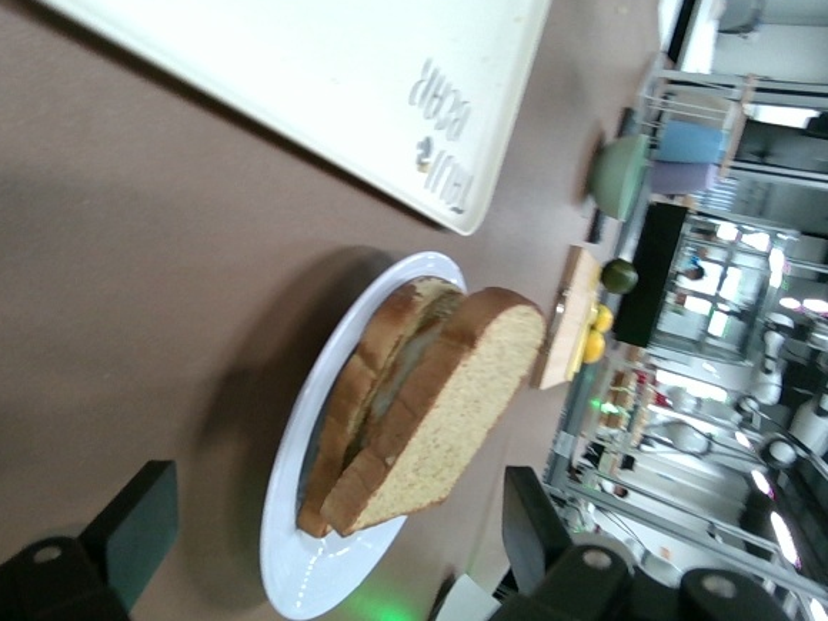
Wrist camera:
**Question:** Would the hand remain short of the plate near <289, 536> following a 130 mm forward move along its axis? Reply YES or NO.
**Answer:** NO

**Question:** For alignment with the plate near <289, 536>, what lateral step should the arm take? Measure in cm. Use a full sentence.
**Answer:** The TCP must translate sideways to align with the plate near <289, 536>, by 3.3 cm to the left.

